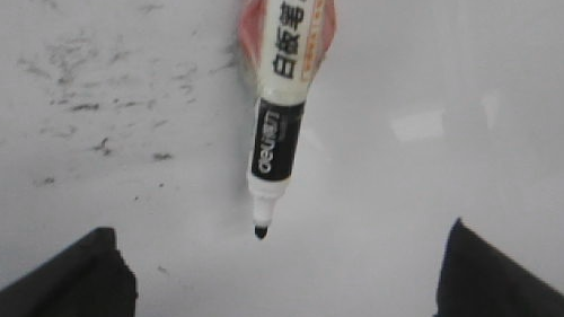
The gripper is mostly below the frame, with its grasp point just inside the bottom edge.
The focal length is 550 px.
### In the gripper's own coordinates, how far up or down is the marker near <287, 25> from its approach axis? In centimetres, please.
5 cm up

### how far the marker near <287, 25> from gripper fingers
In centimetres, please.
roughly 7 cm

